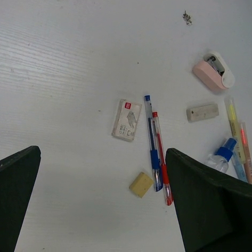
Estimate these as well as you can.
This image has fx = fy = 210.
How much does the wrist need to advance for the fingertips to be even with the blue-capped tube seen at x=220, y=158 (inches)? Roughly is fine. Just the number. 4
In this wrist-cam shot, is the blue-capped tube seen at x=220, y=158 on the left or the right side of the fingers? right
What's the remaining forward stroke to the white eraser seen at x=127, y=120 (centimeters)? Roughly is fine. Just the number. 11
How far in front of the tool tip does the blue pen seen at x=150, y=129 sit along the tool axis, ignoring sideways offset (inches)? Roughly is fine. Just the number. 5
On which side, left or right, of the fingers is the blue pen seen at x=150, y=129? right
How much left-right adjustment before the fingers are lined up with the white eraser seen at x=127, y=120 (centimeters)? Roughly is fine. right 3
